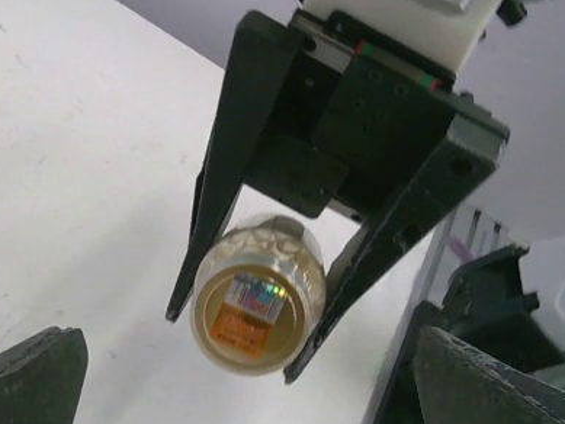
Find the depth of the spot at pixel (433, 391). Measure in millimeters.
132 mm.

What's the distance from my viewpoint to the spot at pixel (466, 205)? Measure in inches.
28.6 in.

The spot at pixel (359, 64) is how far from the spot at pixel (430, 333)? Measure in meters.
0.102 m.

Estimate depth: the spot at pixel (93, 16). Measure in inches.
26.2 in.

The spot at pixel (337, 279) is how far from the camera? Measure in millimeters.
226 mm.

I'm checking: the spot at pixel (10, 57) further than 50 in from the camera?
No.

